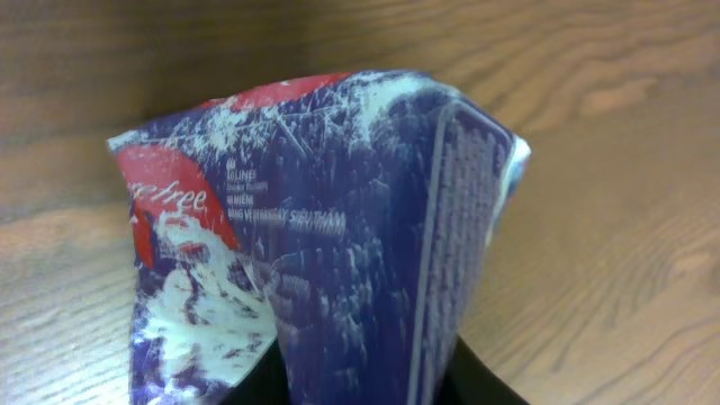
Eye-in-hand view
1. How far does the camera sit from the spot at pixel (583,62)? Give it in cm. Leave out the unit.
28.3
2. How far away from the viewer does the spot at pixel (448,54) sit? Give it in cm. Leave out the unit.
21.8
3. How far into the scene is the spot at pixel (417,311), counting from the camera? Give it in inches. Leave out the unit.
2.4
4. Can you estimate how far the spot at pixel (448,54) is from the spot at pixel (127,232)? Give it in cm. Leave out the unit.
19.2
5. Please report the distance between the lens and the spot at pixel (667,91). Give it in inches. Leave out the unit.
13.6
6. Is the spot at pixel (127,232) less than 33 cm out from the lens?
yes
